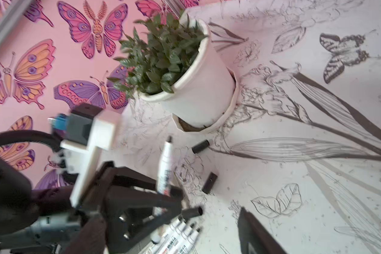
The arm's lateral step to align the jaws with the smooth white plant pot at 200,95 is 55 mm right.
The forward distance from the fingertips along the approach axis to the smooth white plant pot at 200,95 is 260 mm.
